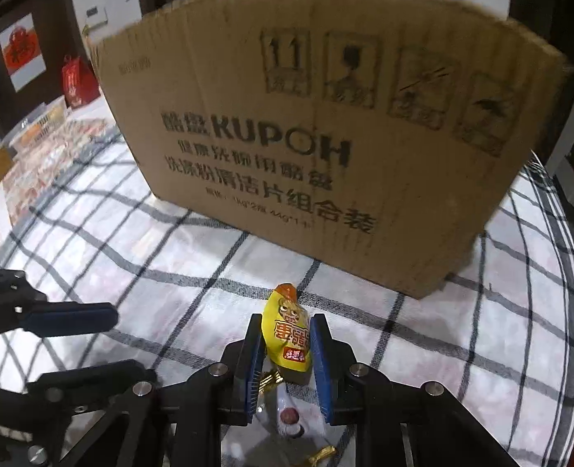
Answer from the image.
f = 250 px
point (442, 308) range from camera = 14 centimeters
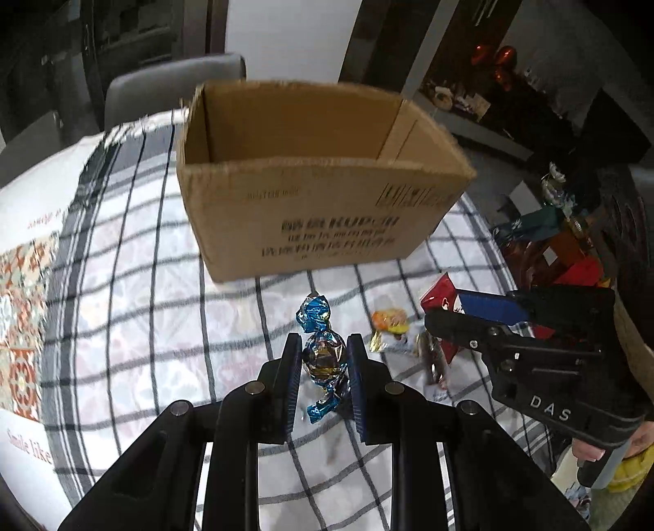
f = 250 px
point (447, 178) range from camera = 17 centimeters
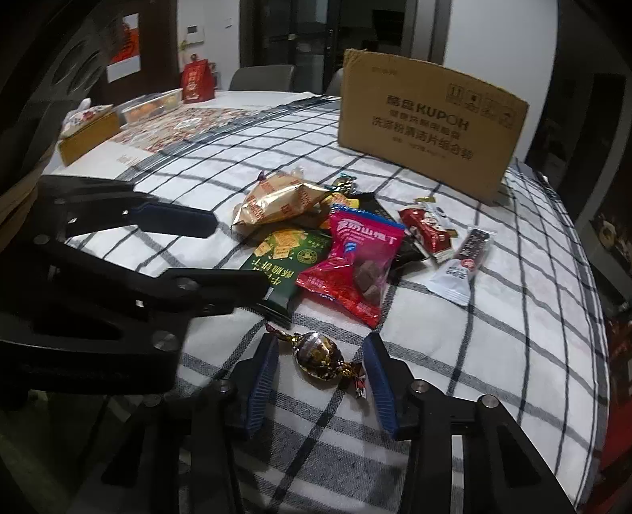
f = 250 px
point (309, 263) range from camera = 17 centimeters
